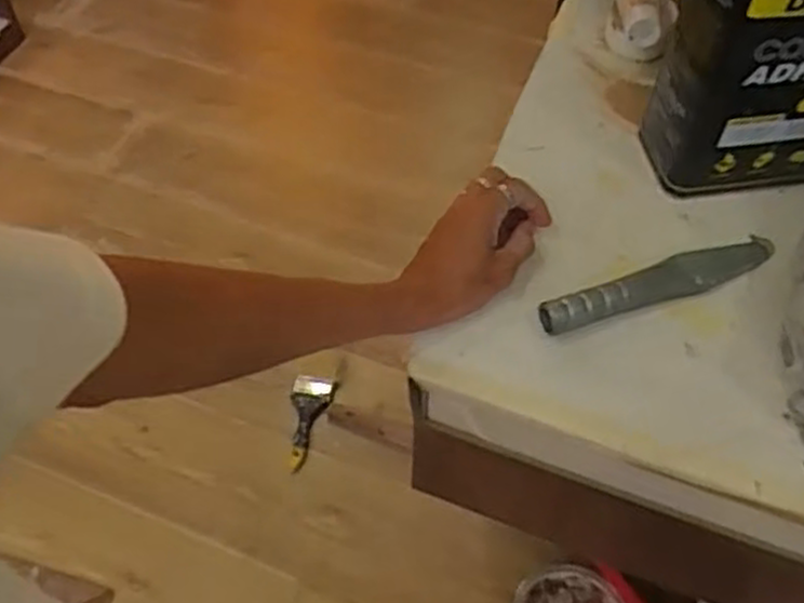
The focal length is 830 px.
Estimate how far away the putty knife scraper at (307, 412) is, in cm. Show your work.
Edges: (324, 378), (291, 473)
True size ≈ 17.2 cm
Size in pixels = √((324 − 291)² + (473 − 378)²) = 101 px
Depth = focal length × true size ÷ size in pixels = 830 × 17.2 ÷ 101 = 141.3 cm
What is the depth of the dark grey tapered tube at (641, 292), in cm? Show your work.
Edges: (538, 318), (774, 249)
True size ≈ 18.8 cm
Size in pixels = √((774 − 538)² + (318 − 249)²) = 246 px
Depth = focal length × true size ÷ size in pixels = 830 × 18.8 ÷ 246 = 63.4 cm
